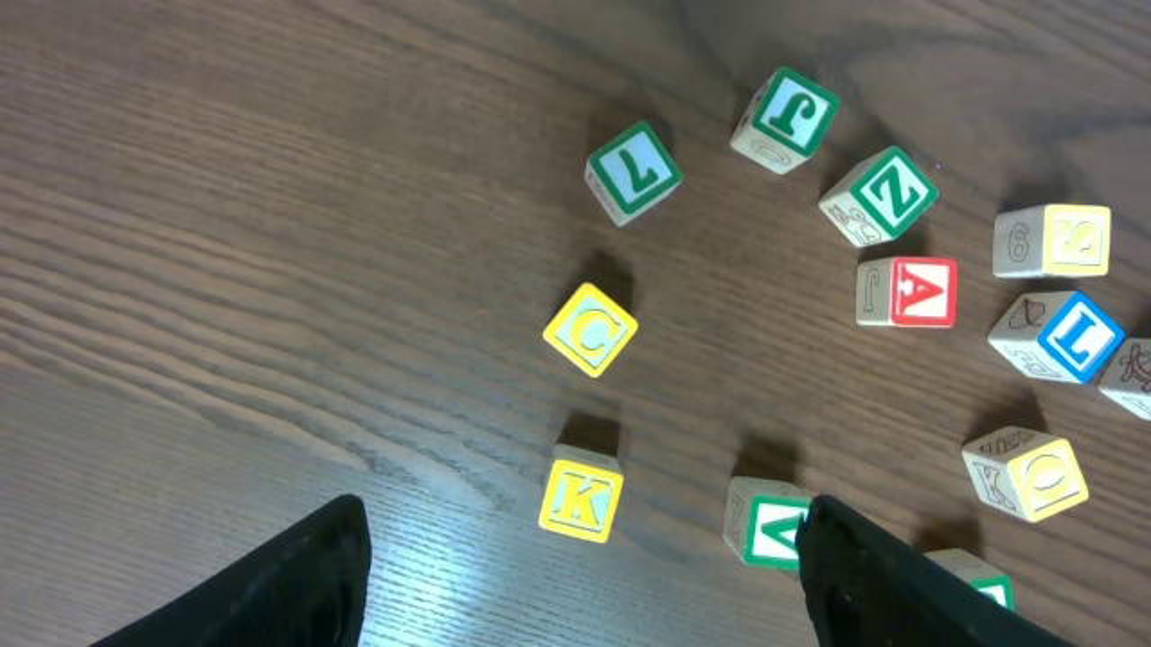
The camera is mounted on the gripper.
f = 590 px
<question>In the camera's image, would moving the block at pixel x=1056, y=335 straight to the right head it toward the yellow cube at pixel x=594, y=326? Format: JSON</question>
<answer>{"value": "no"}</answer>
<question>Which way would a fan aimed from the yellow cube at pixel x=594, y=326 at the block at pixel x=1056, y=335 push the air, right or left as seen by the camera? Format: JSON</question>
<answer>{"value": "right"}</answer>
